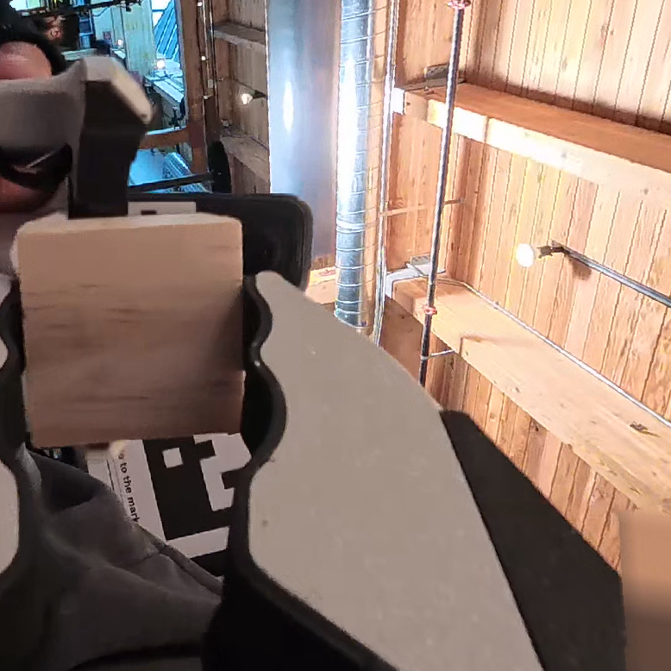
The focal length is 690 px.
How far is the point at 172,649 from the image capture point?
0.394 meters

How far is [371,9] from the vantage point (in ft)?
12.655

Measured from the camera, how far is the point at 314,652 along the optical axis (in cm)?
6.8

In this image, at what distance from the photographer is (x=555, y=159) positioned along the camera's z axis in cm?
345.5

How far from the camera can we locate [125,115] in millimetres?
150

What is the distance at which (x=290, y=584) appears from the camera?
2.79 inches

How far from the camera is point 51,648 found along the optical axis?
363mm

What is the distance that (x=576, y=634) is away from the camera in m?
0.074
